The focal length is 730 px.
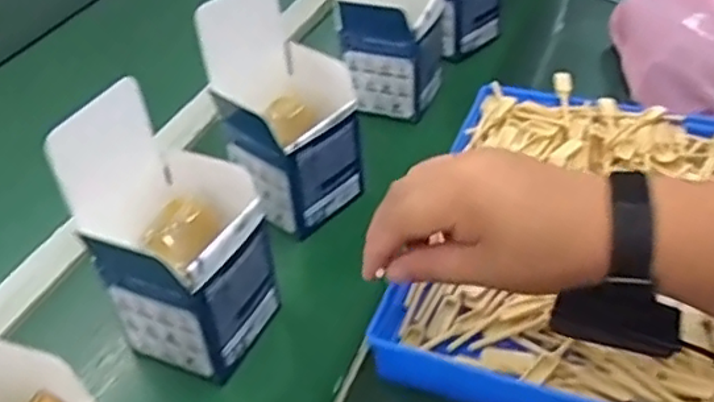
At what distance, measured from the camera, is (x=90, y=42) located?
113.3 centimetres

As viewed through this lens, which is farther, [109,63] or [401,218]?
[109,63]

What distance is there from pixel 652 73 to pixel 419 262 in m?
0.383

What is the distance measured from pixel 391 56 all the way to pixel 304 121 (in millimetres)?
128

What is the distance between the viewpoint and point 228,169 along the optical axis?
0.489 meters

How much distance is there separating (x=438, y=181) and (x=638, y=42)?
1.447ft

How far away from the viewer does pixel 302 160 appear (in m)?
0.561

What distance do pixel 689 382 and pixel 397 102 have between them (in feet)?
1.247

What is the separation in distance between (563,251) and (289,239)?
282mm

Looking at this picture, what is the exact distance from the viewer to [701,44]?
0.664 m

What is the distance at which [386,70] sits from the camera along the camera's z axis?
694 mm

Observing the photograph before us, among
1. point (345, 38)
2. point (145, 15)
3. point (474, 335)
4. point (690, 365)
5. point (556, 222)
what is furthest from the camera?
point (145, 15)

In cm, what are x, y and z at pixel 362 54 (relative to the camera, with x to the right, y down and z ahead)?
(0.6, -13.9, 69.3)

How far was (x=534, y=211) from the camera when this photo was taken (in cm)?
38.1

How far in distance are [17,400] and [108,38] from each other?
82.7 cm

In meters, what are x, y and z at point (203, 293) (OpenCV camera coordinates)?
(-0.095, 0.057, 0.458)

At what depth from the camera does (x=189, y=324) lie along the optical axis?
0.476 metres

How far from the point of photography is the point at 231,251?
1.512 ft

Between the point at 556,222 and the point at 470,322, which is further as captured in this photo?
the point at 470,322

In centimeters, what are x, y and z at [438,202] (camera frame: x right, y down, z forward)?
(4.3, 0.1, 38.3)

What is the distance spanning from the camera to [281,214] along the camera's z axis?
601mm

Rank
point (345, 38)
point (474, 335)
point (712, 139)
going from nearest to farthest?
point (474, 335) < point (712, 139) < point (345, 38)

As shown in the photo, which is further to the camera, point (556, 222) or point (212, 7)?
point (212, 7)
